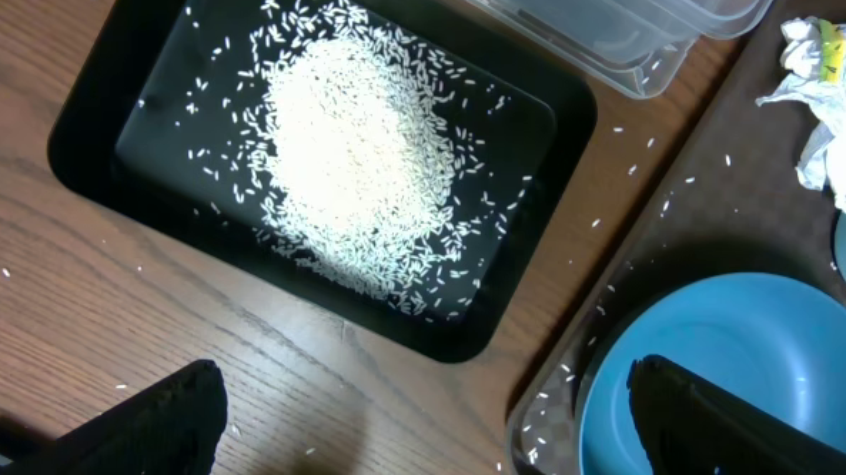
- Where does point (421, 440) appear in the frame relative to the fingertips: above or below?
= below
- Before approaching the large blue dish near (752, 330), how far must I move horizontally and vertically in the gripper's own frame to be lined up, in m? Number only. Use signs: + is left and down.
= (-0.226, +0.135)
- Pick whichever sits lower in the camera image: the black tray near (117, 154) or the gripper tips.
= the gripper tips
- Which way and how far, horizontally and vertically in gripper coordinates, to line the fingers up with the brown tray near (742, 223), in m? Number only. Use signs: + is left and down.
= (-0.222, +0.071)
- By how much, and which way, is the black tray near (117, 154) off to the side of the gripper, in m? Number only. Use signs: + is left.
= +0.191
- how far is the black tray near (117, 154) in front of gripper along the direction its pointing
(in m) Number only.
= 0.205
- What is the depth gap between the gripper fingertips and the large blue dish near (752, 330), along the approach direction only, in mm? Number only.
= 180
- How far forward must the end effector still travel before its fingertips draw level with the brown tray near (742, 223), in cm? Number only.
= 21.5
